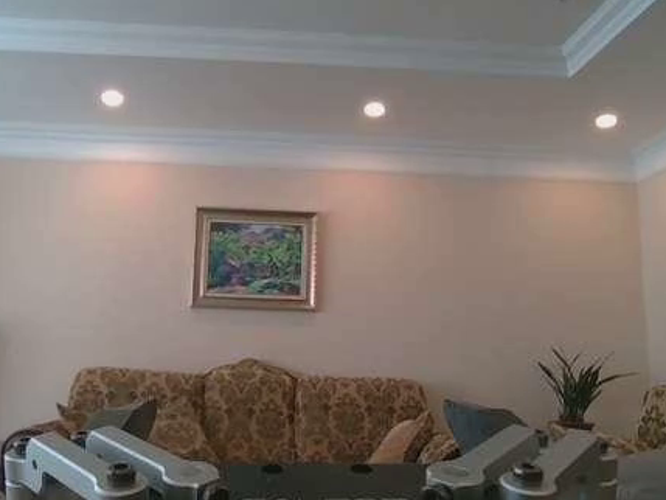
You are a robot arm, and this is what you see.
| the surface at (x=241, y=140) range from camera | 13.2 feet |
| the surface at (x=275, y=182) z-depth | 13.2 feet |
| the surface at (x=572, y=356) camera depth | 13.4 feet |
